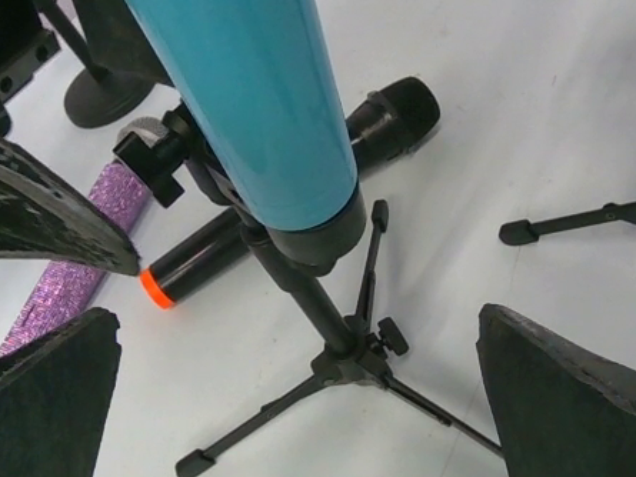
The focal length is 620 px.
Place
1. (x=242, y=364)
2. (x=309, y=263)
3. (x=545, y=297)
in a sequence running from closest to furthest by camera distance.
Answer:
(x=309, y=263)
(x=545, y=297)
(x=242, y=364)

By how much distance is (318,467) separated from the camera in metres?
0.341

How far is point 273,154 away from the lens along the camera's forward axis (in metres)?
0.134

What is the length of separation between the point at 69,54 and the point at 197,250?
444 millimetres

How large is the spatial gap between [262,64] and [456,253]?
0.296m

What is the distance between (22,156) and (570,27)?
0.436 metres

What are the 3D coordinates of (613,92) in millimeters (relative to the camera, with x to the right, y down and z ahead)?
(200, -99, 421)

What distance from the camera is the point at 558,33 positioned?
472 mm

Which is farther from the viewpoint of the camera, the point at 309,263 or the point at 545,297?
the point at 545,297

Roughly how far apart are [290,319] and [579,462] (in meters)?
0.313

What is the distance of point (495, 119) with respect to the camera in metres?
0.443

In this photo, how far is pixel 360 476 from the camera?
0.330 m

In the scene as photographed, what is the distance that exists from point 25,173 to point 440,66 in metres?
0.403

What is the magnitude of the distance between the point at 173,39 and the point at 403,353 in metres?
0.265

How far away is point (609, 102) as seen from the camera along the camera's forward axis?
0.417 meters

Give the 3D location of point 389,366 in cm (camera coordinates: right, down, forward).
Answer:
(3.8, 6.9, 33.1)

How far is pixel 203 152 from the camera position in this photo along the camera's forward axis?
0.637 ft

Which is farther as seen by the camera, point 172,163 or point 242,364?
point 242,364

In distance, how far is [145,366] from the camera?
423 millimetres

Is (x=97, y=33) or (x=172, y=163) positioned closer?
(x=172, y=163)

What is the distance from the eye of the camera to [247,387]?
0.385 meters

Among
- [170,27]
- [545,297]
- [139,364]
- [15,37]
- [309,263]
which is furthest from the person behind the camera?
[139,364]

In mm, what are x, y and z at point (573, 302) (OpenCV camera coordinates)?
(142, 36, 346)
